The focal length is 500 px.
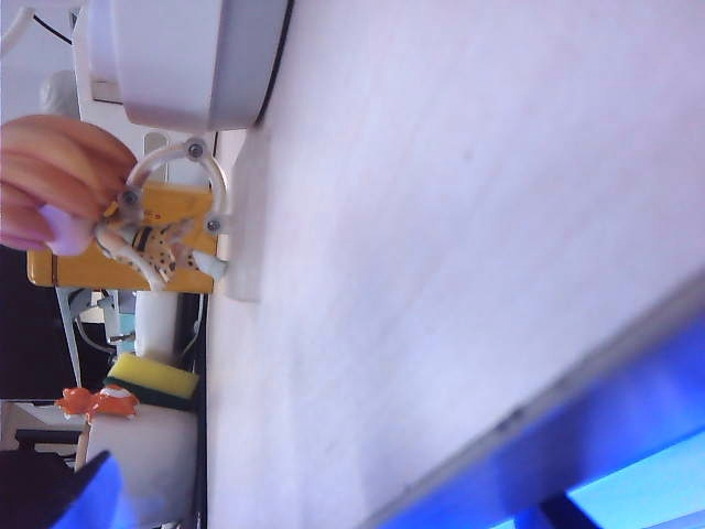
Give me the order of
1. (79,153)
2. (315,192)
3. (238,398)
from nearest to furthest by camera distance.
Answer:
1. (315,192)
2. (79,153)
3. (238,398)

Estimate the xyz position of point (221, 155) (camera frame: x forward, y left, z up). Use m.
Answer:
(0.404, 0.110, 0.086)

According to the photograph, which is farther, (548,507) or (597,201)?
(548,507)

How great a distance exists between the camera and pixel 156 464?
14.41 inches

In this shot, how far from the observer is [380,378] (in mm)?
70

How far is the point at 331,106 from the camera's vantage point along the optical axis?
104 millimetres

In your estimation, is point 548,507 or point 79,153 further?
point 79,153

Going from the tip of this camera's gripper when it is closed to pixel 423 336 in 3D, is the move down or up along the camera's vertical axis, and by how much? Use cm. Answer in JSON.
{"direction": "up", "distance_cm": 2.8}

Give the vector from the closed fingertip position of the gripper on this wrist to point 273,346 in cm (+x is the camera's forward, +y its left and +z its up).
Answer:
(5.1, 1.6, 1.3)

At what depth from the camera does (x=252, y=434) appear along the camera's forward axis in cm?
17.1

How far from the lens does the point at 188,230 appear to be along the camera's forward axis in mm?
193

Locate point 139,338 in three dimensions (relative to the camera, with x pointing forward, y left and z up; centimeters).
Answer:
(46.2, 20.1, -7.0)

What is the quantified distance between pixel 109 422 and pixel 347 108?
14.07 inches

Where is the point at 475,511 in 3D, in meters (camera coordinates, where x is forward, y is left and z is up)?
(0.065, -0.015, -0.032)

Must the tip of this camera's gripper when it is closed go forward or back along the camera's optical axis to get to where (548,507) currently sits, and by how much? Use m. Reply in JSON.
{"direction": "back", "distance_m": 0.031}

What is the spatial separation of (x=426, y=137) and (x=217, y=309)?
1.032 feet

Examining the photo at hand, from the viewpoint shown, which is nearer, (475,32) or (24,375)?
(475,32)

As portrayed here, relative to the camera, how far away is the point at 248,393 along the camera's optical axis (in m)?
0.188

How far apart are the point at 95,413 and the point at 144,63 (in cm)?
30.0

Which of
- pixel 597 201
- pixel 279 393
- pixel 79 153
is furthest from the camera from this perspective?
pixel 79 153

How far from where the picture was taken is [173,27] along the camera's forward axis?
0.476 feet

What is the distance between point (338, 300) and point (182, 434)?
34.6 cm

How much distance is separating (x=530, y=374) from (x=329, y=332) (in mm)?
57

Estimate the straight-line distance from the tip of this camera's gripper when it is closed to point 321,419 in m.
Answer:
0.007

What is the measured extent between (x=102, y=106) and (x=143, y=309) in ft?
0.625

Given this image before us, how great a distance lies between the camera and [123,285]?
1.315ft

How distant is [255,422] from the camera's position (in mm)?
170
